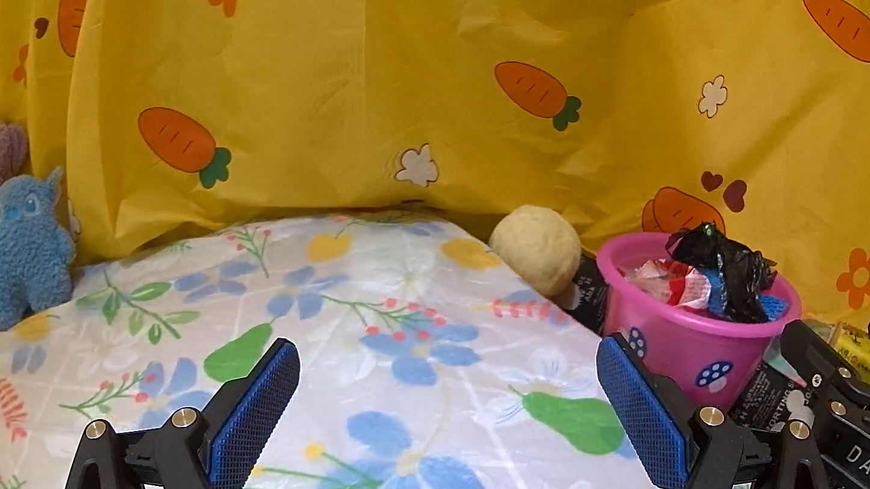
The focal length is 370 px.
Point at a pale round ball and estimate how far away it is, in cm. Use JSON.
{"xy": [535, 240], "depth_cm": 50.7}
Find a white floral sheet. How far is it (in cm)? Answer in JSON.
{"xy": [447, 406], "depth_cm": 25.7}
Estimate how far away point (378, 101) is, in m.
0.416
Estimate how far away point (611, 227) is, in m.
0.643
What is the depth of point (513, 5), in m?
0.491
